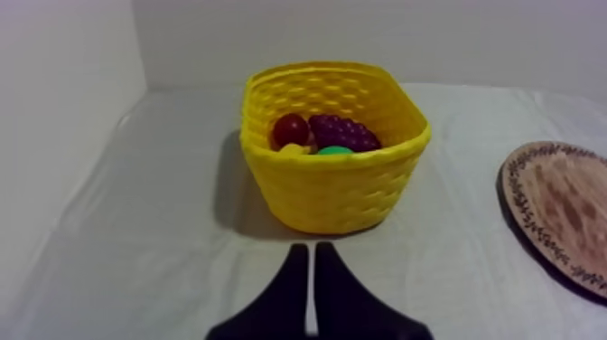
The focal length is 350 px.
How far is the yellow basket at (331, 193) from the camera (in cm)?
32.5
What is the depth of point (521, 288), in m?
0.297
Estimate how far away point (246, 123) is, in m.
0.355
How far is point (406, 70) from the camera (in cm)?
68.7
